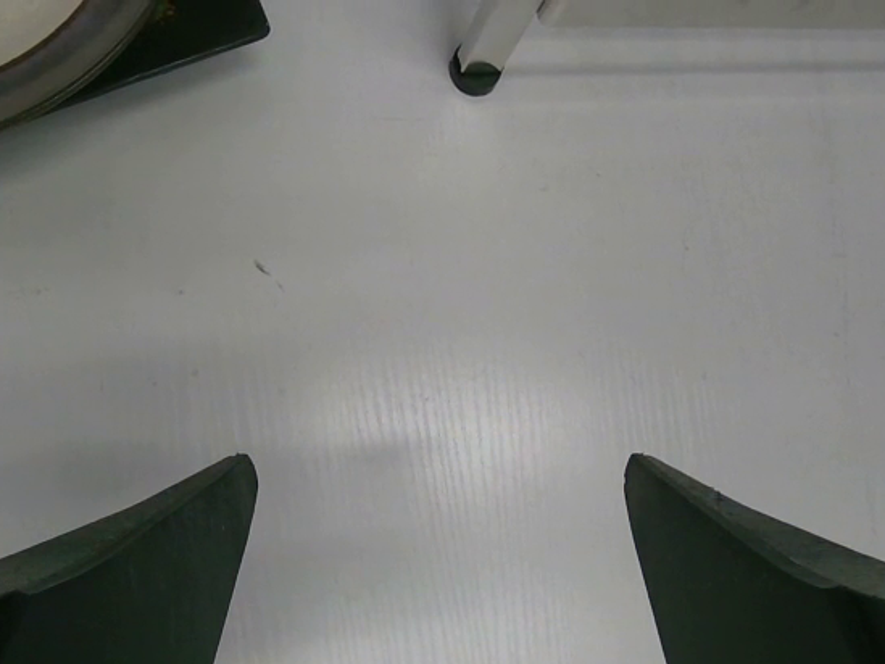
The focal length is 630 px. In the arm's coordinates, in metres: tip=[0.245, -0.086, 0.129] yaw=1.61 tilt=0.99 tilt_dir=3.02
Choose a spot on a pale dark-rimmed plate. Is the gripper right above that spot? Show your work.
Pale dark-rimmed plate: at (34, 81)
Going straight down, the gripper lands at: (374, 461)
Error right in the picture ≈ -0.121 m
Error up in the picture ≈ 0.127 m
Picture right, in the arm's axes = (cos(yaw), sin(yaw)) = (cos(1.61), sin(1.61)) = (-0.039, 0.999)
Picture up, in the arm's axes = (-sin(yaw), cos(yaw)) = (-0.999, -0.039)
Move = error right · picture right + error up · picture up = -0.121 · (-0.039, 0.999) + 0.127 · (-0.999, -0.039) = (-0.122, -0.126) m
New position = tip + move = (0.245, -0.086) + (-0.122, -0.126) = (0.123, -0.212) m
Distance to move = √((-0.122)² + (-0.126)²) = 0.175 m
Lined up (within 0.02 m)? 0.175 ≥ 0.02, so no
